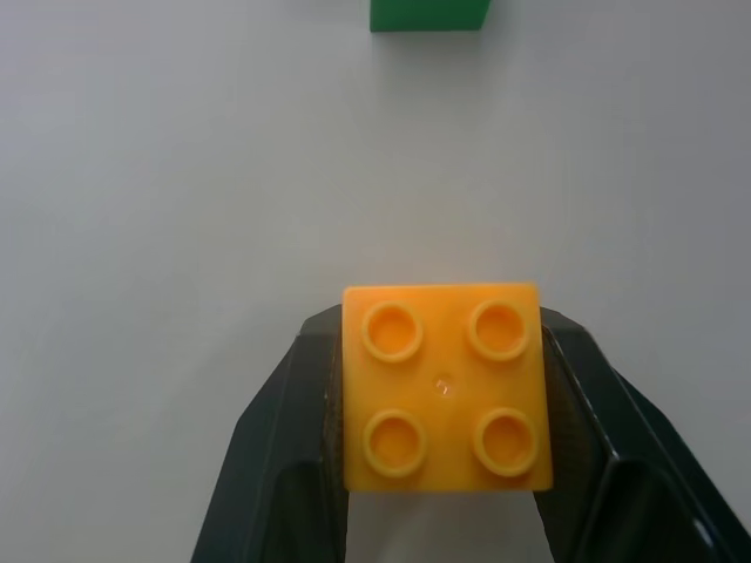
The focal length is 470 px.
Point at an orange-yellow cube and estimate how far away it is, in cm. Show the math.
Location: (447, 407)
Edges: (445, 286), (448, 489)
Size in pixels = sqrt((448 - 445)^2 + (489 - 286)^2) = 203 px
True size ≈ 3.2 cm
Depth = focal length * true size / size in pixels = 470 * 3.2 / 203 = 7.4 cm
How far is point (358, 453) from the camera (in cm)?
7.2
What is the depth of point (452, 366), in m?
0.07
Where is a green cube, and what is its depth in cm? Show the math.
Location: (428, 22)
Edges: (371, 15), (485, 15)
Size in pixels = 485 - 371 = 114 px
True size ≈ 3.0 cm
Depth = focal length * true size / size in pixels = 470 * 3.0 / 114 = 12.4 cm
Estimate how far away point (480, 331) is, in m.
0.08
